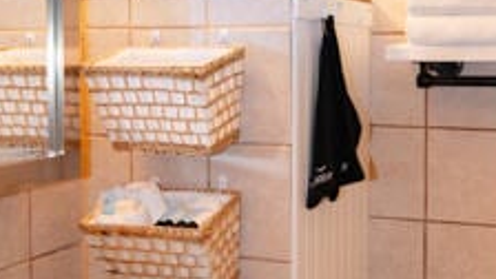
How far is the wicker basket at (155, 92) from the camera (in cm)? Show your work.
Edge pixels: (85, 81), (244, 81)
Real span ≈ 32.3 cm
Span in pixels = 244 - 85 = 159 px
Focal length ≈ 780 px
Depth = focal length * real span / span in pixels = 780 * 32.3 / 159 = 158.5 cm
